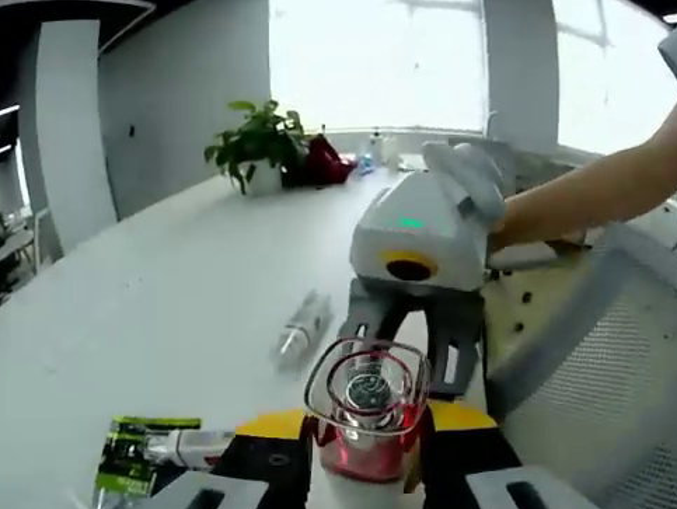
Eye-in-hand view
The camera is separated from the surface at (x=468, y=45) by 177 cm.
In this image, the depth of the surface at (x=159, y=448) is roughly 18 cm.
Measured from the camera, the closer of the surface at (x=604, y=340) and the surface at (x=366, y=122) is the surface at (x=604, y=340).
